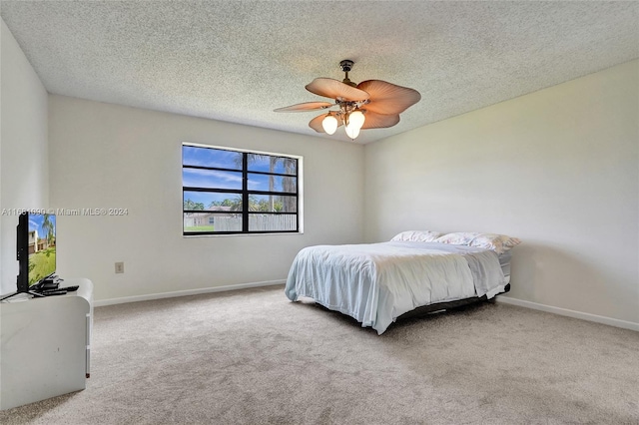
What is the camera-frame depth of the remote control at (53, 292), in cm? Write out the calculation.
Opposite edges: (42, 294), (66, 292)
Actual span across the view ≈ 14.6 cm
Apparent span = sqrt((66 - 42)^2 + (294 - 292)^2) = 24 px
Focal length ≈ 320 px
Depth = focal length * actual span / apparent span = 320 * 14.6 / 24 = 194.7 cm
